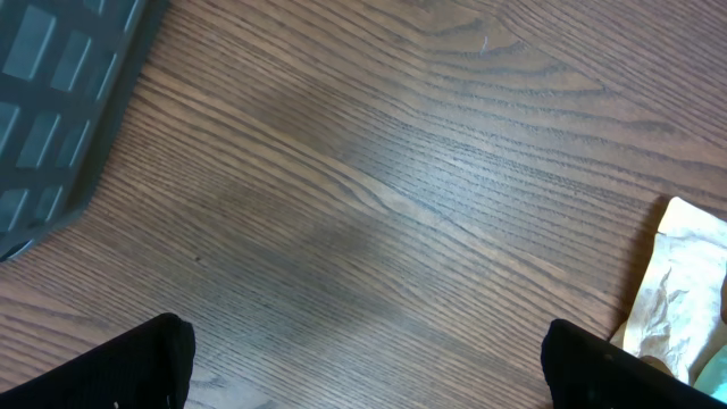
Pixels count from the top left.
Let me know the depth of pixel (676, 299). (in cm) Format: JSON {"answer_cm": 25.1}
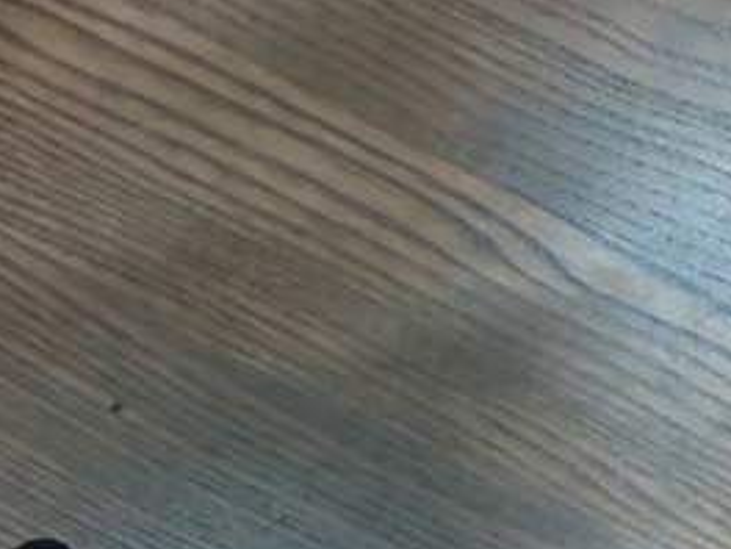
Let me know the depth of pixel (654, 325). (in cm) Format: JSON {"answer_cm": 23.2}
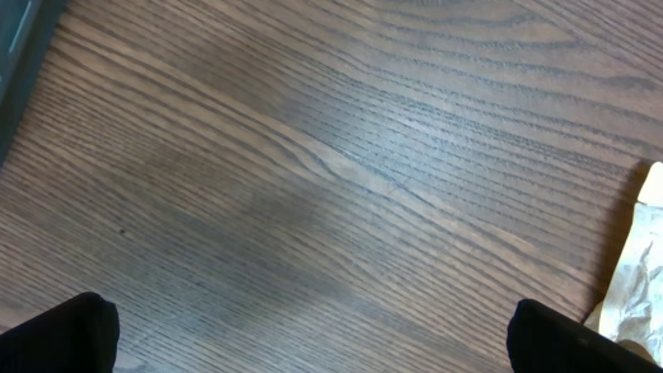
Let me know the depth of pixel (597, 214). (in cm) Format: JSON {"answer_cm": 25.9}
